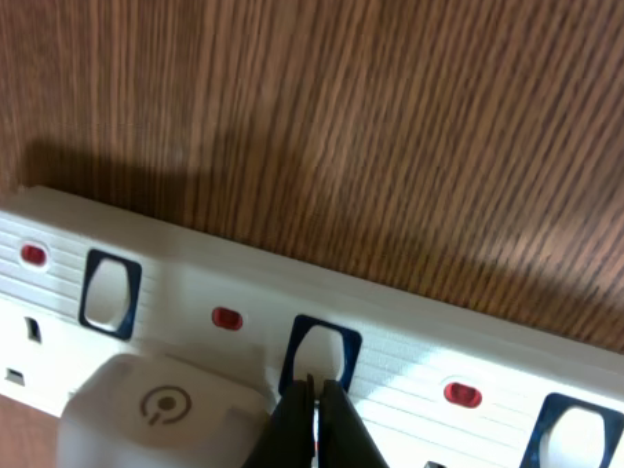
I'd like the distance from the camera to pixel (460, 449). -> 0.097 meters
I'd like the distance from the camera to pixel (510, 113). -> 0.088 meters
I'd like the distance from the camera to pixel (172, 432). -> 0.083 meters
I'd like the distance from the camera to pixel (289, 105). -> 0.100 meters
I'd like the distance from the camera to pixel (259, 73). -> 0.099 meters
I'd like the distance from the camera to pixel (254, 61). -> 0.098 meters
